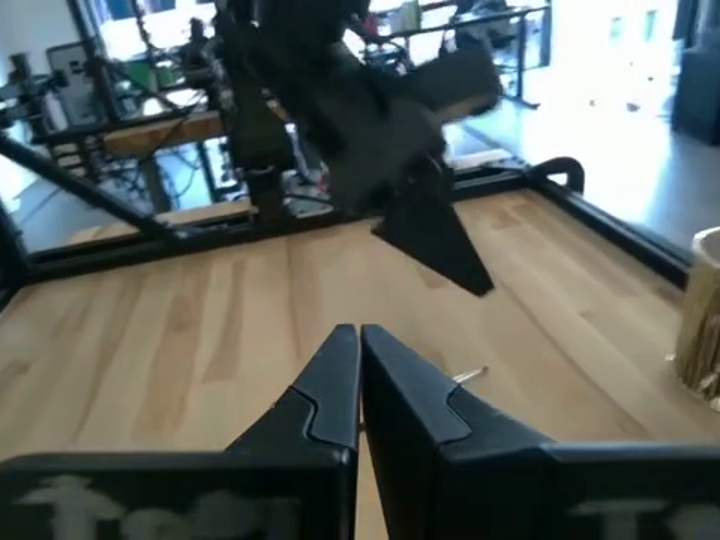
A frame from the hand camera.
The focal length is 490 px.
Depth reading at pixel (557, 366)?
15.5 inches
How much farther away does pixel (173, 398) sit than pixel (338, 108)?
5.4 inches
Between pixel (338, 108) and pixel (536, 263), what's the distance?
13.2 inches
